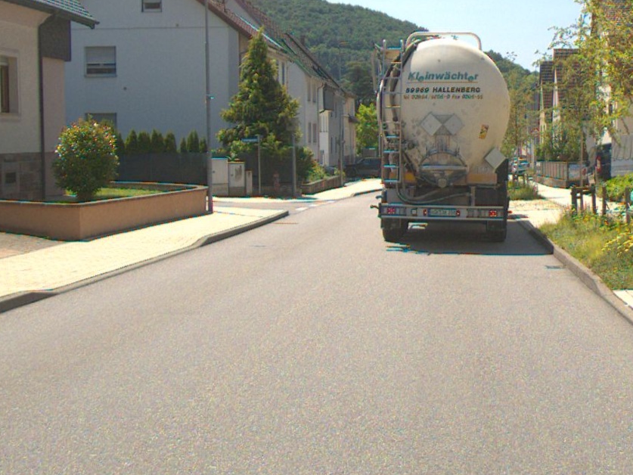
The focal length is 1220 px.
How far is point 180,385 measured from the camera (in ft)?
28.6

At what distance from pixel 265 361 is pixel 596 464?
3.89 meters

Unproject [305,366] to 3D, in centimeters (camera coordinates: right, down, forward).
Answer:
(-8, 95, 964)

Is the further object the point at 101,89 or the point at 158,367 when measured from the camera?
the point at 101,89

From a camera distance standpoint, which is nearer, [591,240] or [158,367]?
[158,367]

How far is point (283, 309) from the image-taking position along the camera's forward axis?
43.2 ft

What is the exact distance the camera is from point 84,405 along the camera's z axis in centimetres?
818

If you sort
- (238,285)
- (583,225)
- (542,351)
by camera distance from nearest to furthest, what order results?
1. (542,351)
2. (238,285)
3. (583,225)

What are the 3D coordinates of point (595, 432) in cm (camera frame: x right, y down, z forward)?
(164, 110, 715)

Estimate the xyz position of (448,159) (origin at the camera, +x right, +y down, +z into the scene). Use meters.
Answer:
(2.38, -1.33, 21.89)

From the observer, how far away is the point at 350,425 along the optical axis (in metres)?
7.36

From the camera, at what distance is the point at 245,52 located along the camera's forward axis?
57.0 m

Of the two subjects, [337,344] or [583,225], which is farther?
[583,225]

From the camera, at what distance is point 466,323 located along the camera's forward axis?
11954mm

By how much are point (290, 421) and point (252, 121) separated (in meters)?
45.9

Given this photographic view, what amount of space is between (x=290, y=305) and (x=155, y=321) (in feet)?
5.83

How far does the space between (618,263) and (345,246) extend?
26.8 feet

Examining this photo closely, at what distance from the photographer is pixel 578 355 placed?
9.98 meters

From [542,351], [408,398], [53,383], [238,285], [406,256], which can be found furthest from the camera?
[406,256]

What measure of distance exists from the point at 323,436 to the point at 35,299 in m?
7.57

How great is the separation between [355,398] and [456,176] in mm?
14444

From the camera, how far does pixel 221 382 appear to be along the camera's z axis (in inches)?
350

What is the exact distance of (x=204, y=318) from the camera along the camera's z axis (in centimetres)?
1247
